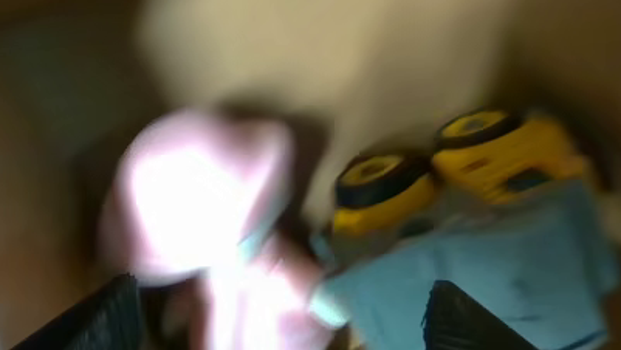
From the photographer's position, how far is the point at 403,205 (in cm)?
16.5

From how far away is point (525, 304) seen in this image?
14.6 centimetres

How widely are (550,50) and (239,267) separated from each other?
0.13 metres

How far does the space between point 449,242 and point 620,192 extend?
0.08 meters

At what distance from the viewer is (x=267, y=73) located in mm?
194

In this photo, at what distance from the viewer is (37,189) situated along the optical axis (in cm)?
16.6

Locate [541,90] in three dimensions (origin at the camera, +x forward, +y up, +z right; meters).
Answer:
(0.199, 0.033, 0.090)

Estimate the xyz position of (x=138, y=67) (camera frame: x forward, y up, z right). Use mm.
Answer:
(185, 41, -65)

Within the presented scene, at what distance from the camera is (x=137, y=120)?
7.42 inches

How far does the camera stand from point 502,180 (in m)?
0.16

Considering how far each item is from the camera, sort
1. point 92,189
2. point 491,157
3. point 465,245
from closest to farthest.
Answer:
1. point 465,245
2. point 491,157
3. point 92,189

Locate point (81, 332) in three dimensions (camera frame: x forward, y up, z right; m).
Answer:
(0.074, -0.023, -0.034)

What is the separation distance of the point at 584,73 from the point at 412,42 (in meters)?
0.06

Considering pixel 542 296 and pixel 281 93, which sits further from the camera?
pixel 281 93

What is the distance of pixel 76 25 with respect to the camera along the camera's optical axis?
177mm

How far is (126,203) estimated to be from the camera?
0.460 ft

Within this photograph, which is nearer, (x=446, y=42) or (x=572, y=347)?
(x=572, y=347)

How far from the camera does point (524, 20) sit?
7.37 inches

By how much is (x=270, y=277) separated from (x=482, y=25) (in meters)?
0.13

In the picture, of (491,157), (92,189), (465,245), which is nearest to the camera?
(465,245)

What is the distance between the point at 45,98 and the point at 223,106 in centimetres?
6.7

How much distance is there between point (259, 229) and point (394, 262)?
3.9cm
